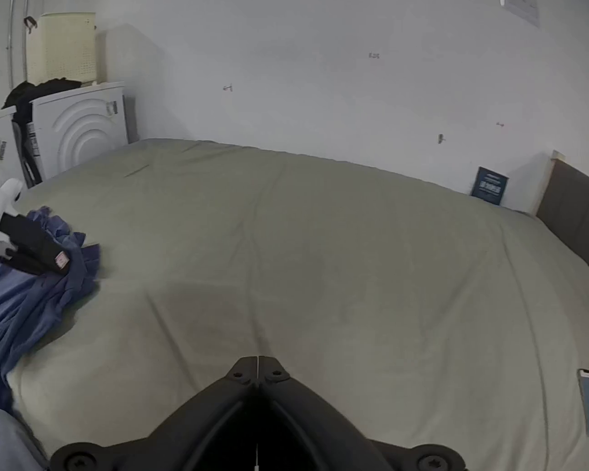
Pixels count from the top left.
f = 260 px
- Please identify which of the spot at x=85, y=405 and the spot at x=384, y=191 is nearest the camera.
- The spot at x=85, y=405
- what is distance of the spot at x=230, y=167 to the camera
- Around 783 mm
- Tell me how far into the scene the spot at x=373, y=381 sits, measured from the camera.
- Around 255 mm
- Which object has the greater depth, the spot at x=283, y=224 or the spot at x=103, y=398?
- The spot at x=283, y=224
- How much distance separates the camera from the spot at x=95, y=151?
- Around 982 mm
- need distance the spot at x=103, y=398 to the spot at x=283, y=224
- Around 424 mm
